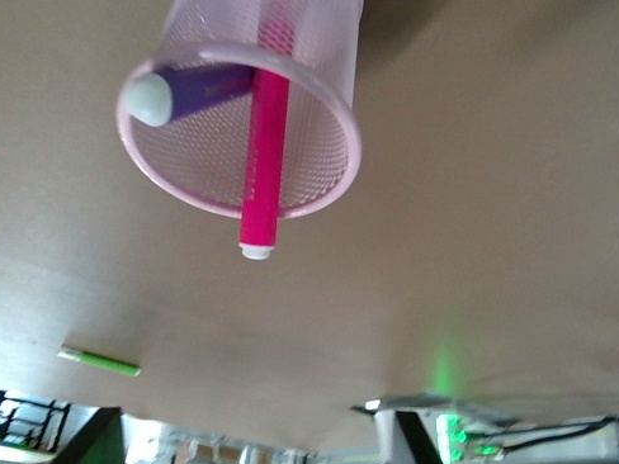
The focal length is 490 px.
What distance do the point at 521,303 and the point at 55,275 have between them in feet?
1.60

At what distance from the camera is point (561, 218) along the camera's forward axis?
1.156 ft

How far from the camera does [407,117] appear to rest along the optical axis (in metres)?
0.29

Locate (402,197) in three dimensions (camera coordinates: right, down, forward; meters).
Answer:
(0.066, -0.025, 0.352)

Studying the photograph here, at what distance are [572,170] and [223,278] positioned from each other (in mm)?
321

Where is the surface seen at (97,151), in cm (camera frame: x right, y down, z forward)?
(-15.1, -5.7, 34.4)

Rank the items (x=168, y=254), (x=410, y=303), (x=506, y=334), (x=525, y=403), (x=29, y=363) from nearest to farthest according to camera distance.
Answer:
1. (x=168, y=254)
2. (x=410, y=303)
3. (x=506, y=334)
4. (x=525, y=403)
5. (x=29, y=363)

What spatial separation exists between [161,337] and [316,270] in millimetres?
319

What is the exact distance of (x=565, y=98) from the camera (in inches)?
10.45

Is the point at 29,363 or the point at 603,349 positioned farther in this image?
the point at 29,363

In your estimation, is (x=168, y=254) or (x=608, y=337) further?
(x=608, y=337)

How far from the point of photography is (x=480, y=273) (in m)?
0.43

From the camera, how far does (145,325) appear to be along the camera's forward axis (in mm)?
637

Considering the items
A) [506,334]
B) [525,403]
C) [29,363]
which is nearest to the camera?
[506,334]

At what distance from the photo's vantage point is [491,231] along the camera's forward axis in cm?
37.5

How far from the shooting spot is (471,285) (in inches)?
17.71

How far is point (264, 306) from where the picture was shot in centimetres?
54.0

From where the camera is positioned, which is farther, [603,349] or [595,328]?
[603,349]

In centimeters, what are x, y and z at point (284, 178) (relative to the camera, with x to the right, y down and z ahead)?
(-1.1, -2.4, 22.2)

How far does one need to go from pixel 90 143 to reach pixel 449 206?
257 mm

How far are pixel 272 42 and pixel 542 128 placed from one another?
7.52 inches

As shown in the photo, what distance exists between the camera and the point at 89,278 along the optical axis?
1.738 ft

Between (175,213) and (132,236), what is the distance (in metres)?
0.07
